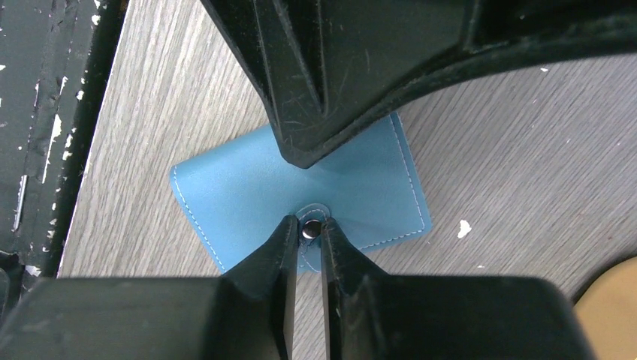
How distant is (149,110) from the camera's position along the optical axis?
154 millimetres

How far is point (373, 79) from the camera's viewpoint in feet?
0.229

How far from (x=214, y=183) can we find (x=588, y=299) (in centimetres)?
20.2

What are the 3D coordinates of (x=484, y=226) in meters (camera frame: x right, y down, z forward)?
(0.090, 0.022, 0.170)

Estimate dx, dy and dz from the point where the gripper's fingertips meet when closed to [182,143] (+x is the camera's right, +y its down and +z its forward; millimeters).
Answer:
(-62, -38, 10)

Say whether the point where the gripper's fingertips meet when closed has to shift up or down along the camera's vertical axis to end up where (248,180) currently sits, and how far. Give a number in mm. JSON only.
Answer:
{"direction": "up", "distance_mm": 20}

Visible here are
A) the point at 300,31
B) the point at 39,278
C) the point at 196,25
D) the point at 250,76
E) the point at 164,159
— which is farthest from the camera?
the point at 39,278

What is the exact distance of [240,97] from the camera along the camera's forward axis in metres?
0.150

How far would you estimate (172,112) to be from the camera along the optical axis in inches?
6.06

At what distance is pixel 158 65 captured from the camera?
5.76 inches

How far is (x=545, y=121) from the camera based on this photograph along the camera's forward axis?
0.148m

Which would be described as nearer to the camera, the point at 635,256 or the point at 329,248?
the point at 329,248

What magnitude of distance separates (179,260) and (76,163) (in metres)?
0.074

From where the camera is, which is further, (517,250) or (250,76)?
(517,250)

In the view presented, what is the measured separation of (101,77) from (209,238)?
0.091 meters

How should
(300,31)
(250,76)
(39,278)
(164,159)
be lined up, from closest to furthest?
1. (300,31)
2. (250,76)
3. (164,159)
4. (39,278)

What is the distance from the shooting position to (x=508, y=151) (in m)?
0.155

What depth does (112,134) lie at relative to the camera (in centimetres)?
15.9

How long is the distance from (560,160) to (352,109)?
0.132 metres

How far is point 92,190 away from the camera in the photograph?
171 millimetres

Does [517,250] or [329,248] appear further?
[517,250]

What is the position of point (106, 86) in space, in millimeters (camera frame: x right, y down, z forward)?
(-99, -46, 153)

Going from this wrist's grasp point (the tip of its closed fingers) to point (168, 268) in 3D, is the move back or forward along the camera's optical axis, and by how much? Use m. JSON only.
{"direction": "forward", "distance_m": 0.039}

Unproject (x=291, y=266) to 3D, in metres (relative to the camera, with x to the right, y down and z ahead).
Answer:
(-0.009, 0.031, 0.122)

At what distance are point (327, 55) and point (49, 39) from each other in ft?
0.466

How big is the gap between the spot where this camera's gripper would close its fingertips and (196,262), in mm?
80

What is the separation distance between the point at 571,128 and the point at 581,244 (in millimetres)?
66
